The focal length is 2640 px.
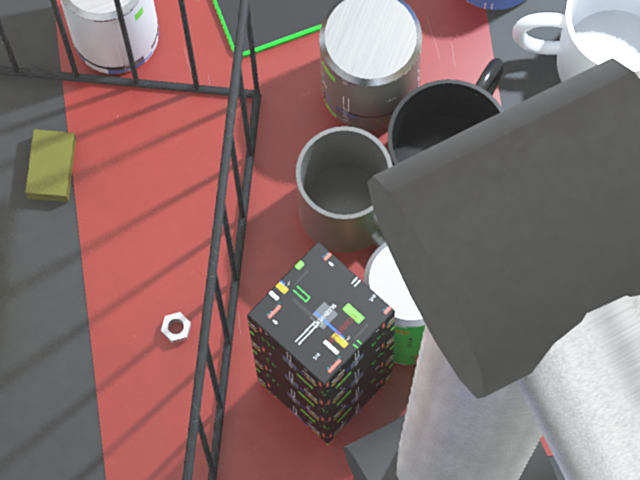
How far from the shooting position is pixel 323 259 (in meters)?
1.766

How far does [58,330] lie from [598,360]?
921 millimetres

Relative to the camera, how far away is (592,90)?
109.6 centimetres

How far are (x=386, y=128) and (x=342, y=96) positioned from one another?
70 millimetres

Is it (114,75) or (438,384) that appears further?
(114,75)

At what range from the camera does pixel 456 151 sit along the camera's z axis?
1095mm

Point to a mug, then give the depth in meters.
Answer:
[593,30], 2.011 meters

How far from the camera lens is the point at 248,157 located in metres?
1.982

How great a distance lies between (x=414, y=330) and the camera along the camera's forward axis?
184.0cm

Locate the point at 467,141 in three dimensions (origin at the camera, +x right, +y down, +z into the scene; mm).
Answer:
(61, -41, 1099)

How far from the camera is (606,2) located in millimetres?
1998

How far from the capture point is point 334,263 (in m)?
1.765

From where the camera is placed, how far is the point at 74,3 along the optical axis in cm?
189.6

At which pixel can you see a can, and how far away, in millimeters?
(369, 60), 1893 millimeters

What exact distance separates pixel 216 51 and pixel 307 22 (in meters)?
0.073

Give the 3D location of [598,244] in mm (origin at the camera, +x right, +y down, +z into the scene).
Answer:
(113, 2, 1073)

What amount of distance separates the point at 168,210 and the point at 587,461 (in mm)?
911
